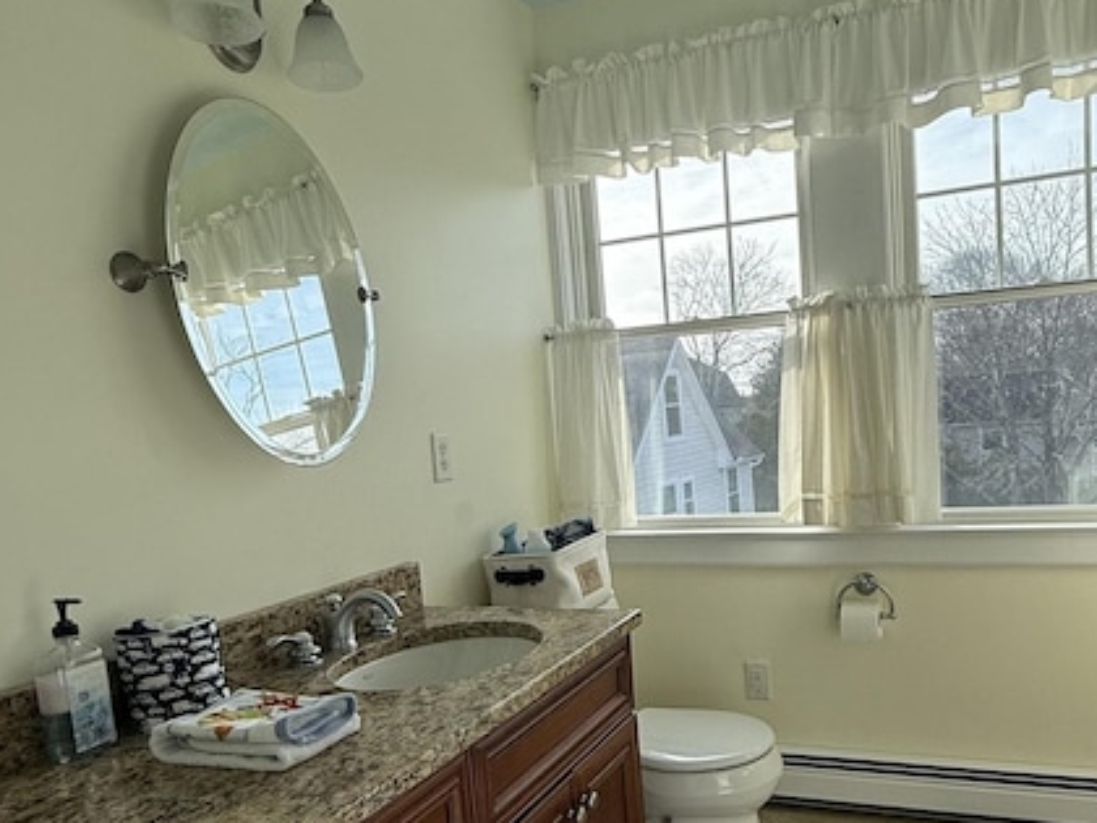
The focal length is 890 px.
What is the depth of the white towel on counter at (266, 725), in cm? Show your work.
Edge pixels: (152, 728), (356, 733)
Real size ≈ 27.1 cm
Size in pixels = √((356 − 152)² + (733 − 728)²) = 204 px
Depth = focal length × real size ÷ size in pixels = 890 × 27.1 ÷ 204 = 118.2 cm
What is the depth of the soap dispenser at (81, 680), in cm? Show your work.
Edge pixels: (60, 598), (83, 758)
Real size ≈ 23.0 cm
Size in pixels = √((83 − 60)² + (758 − 598)²) = 162 px
Depth = focal length × real size ÷ size in pixels = 890 × 23.0 ÷ 162 = 126.4 cm
